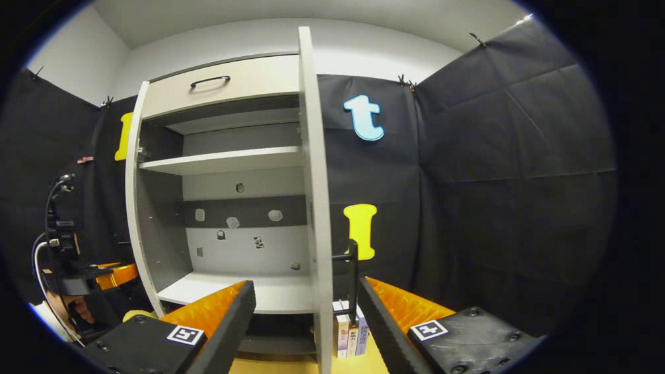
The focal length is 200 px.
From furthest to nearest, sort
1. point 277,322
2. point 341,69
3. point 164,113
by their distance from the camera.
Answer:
point 341,69 > point 277,322 > point 164,113

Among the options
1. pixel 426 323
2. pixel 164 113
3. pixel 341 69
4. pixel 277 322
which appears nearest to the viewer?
pixel 426 323

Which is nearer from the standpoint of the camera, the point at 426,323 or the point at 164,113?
the point at 426,323

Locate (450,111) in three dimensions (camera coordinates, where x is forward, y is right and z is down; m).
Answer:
(0.679, 0.533, -0.377)

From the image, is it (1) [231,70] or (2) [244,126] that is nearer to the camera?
(1) [231,70]

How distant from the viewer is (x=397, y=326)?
2.75 inches

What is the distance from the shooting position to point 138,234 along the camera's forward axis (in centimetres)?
28.0

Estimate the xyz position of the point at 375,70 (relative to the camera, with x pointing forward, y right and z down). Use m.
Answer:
(0.826, 0.250, -0.677)

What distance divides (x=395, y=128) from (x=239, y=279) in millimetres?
942

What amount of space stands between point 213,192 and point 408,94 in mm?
1006

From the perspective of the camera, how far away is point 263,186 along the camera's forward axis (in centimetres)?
66.0

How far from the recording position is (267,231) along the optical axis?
65.9cm

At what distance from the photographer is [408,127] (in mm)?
850

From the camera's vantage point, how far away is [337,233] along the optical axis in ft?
2.612

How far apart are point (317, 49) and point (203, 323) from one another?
111.9 centimetres

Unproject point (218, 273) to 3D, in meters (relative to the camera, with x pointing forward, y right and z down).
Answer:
(0.588, -0.416, 0.366)

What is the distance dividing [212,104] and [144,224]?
408 millimetres

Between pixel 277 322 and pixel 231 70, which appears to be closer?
pixel 231 70

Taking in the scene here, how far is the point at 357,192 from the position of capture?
0.807 metres

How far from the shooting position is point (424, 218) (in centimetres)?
82.6

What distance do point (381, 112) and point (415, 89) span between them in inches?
11.08

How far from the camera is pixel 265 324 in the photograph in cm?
50.6

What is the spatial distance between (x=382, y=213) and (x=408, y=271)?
389mm
